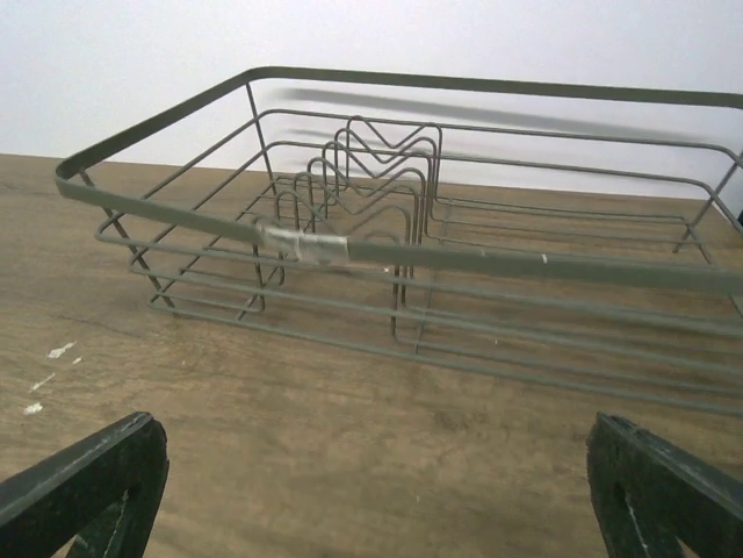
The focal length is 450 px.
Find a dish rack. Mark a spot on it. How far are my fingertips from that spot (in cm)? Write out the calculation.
Where the fingertips would meet: pixel (376, 442), depth ≈ 9.5 cm
Dish rack: pixel (597, 293), depth ≈ 32.8 cm
Forward = object depth - fingertip depth = 32.8 - 9.5 = 23.3 cm
Right of the fingertips ≈ 16.5 cm
Down from the fingertips ≈ -2.4 cm
Total distance = √(forward² + right² + down²) = √(23.3² + 16.5² + (-2.4)²) = 28.7 cm
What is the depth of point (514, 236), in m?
0.391
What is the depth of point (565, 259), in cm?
16.5
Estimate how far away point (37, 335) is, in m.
0.295
